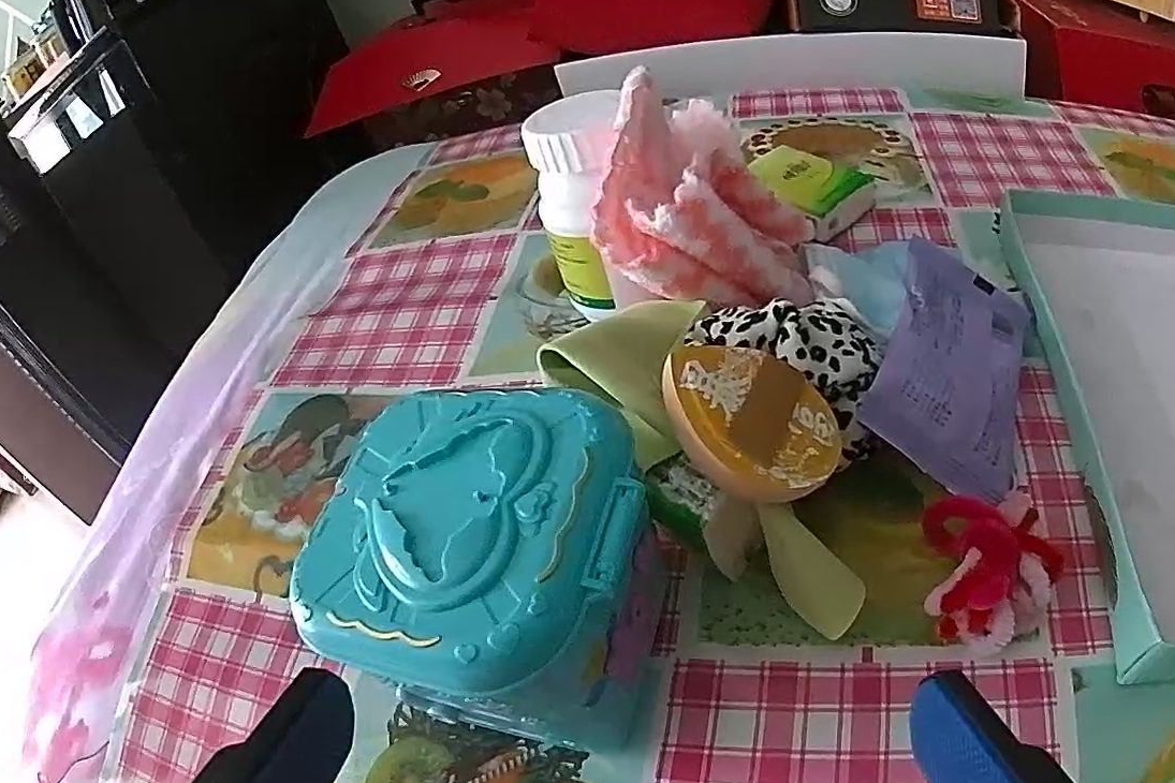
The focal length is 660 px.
Is the yellow round lid small enough across to fit a 30 mm opening?
=> No
What's the z-distance of the plastic case at (479, 560) from the camera?
=> Approximately 131 mm
Figure out whether the yellow round lid or the white bottle is nearer the camera.
=> The yellow round lid
Estimate the true distance between the white bottle at (568, 138) and the yellow round lid at (752, 424).
=> Approximately 140 mm
